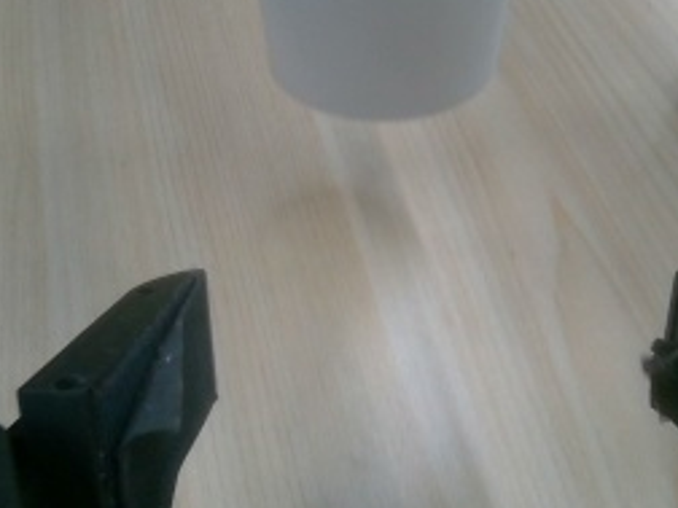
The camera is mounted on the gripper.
- Camera distance of point (x=504, y=229), in inches? Digits only.
= 7.0
- What's the camera depth reading for point (x=321, y=307), in inches? Digits only.
= 6.2
- Please tell me the depth of point (x=525, y=36) as seen from the camera. Give it in inches. Digits only.
= 9.0
